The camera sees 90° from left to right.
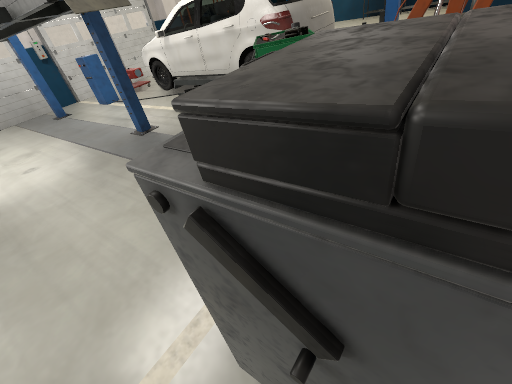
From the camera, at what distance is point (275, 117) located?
22.3 cm

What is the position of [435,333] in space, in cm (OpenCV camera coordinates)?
(17.3, 13.7, 24.8)

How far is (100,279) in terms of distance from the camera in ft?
5.420

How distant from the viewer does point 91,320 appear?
1.421m

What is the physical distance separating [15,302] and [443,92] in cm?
233.4

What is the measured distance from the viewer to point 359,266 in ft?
0.838

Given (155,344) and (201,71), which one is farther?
(201,71)

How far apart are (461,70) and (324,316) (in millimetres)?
318

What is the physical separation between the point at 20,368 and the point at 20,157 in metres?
3.925

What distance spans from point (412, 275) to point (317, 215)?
0.097 m

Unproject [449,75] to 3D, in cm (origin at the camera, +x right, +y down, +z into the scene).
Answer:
(14.2, -8.6, 18.8)

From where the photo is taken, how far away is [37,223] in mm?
2337

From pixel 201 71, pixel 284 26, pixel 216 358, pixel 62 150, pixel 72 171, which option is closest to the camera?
pixel 216 358

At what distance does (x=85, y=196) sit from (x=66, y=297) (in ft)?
4.224

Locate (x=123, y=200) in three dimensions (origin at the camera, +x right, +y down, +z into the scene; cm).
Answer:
(-123.3, 7.9, 238.4)

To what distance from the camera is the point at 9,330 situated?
146.7cm

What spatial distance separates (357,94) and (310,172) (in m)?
0.074

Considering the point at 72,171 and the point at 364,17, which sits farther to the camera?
the point at 364,17

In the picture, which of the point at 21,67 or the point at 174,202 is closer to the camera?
the point at 174,202

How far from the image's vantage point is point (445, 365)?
0.267 m

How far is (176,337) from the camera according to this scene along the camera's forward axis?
1257 mm

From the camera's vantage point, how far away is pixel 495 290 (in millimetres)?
185

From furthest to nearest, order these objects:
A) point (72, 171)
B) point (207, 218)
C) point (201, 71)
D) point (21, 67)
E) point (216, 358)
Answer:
point (21, 67)
point (201, 71)
point (72, 171)
point (216, 358)
point (207, 218)
